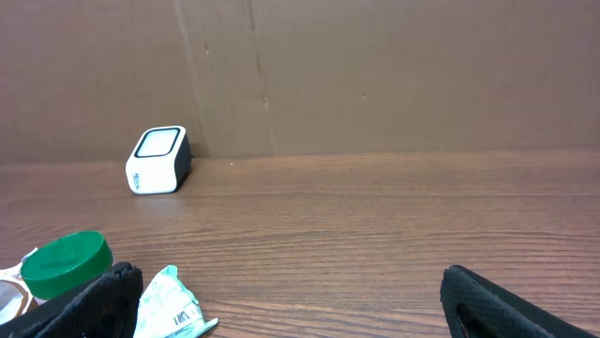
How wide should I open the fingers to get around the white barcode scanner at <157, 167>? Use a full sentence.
Measured across, the white barcode scanner at <157, 167> comes to 11.2 cm.
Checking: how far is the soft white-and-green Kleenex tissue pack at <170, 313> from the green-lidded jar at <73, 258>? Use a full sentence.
The soft white-and-green Kleenex tissue pack at <170, 313> and the green-lidded jar at <73, 258> sit about 10.1 cm from each other.
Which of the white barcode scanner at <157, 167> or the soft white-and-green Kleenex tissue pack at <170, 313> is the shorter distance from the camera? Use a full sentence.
For the white barcode scanner at <157, 167> versus the soft white-and-green Kleenex tissue pack at <170, 313>, closer to the camera is the soft white-and-green Kleenex tissue pack.
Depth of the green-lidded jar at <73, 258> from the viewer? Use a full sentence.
The green-lidded jar at <73, 258> is at a depth of 27.4 cm.
